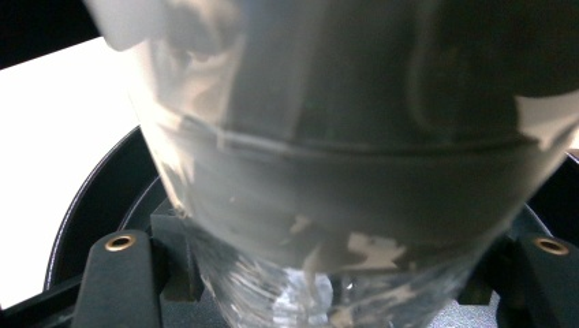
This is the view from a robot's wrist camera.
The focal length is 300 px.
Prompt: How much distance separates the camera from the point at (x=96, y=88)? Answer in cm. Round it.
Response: 31 centimetres, roughly.

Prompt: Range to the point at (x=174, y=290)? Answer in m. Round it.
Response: 0.08 metres, roughly.

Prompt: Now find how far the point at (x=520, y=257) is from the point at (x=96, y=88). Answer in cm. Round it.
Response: About 36 centimetres apart.

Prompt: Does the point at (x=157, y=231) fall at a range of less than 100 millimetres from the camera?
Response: yep

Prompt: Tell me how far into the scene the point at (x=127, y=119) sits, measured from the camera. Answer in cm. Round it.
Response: Depth: 26 centimetres.

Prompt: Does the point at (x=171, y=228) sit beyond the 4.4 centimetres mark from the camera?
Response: yep

